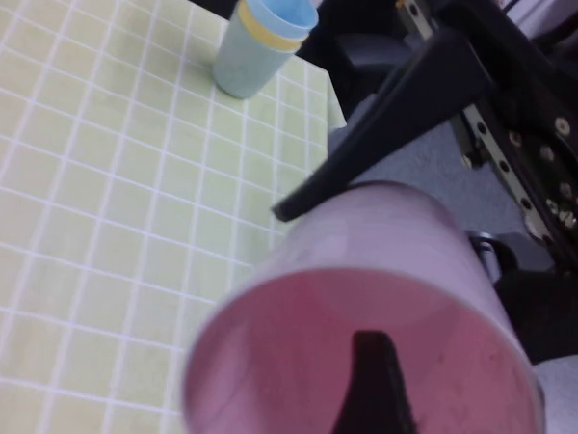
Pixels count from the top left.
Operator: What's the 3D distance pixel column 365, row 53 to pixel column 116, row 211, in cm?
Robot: 82 cm.
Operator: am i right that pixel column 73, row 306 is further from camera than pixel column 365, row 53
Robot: No.
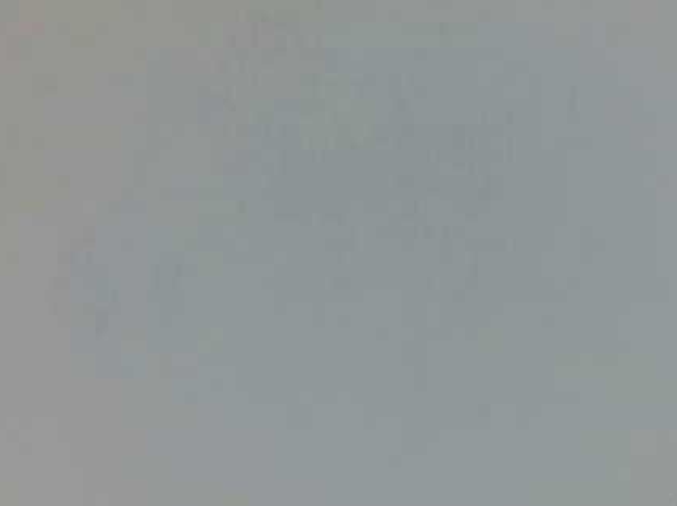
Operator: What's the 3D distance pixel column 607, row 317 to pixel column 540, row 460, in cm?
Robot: 7 cm.
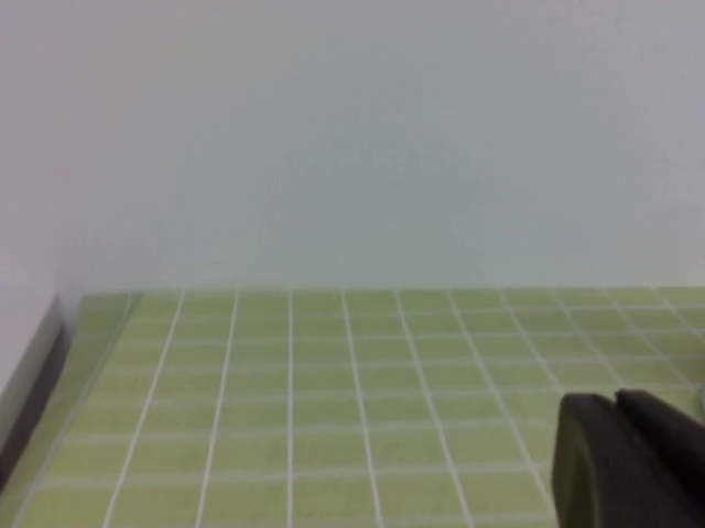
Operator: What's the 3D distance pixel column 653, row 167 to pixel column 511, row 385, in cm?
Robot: 23 cm.
